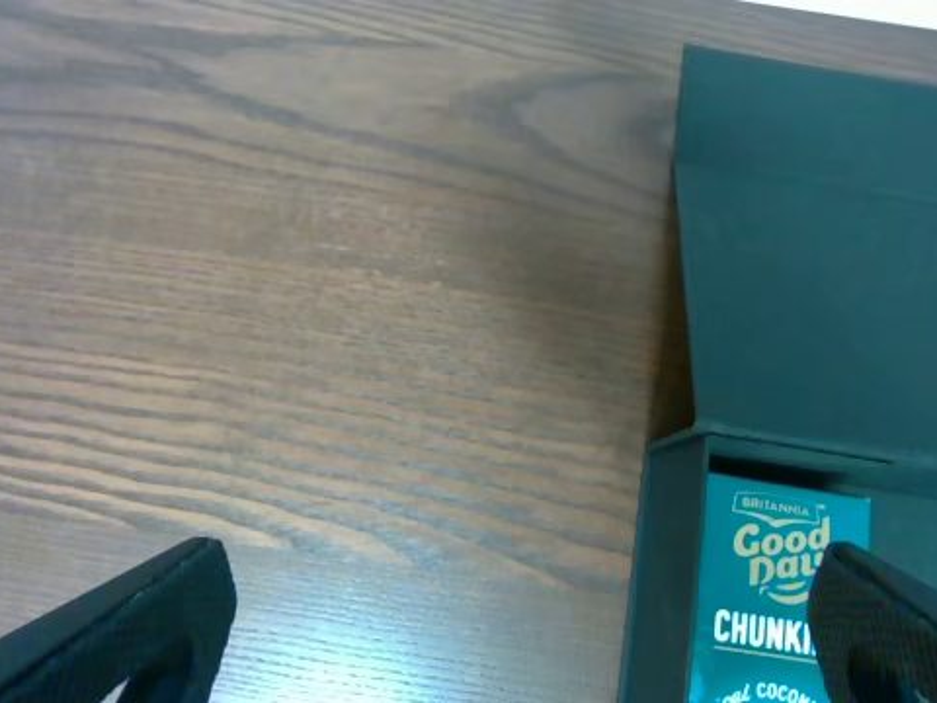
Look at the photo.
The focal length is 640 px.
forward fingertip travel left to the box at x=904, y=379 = 167 mm
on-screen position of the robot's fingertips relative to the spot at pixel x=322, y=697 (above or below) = Above
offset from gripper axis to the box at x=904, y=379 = Right 167 mm, down 58 mm
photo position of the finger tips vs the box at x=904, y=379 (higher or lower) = Lower
